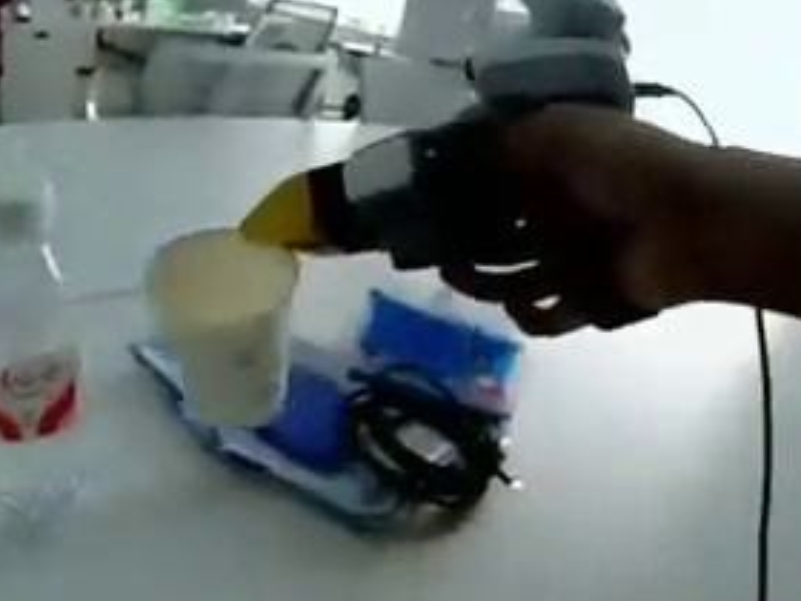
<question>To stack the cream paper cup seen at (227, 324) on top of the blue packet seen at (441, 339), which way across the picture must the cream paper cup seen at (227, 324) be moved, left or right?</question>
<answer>Right</answer>
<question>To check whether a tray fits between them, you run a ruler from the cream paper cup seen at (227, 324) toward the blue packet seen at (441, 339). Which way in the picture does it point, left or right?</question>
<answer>Right</answer>
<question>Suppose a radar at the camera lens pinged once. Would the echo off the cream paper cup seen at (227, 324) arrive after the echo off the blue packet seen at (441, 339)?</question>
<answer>No</answer>
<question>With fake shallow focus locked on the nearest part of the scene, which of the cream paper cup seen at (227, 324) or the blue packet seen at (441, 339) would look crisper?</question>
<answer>The cream paper cup</answer>
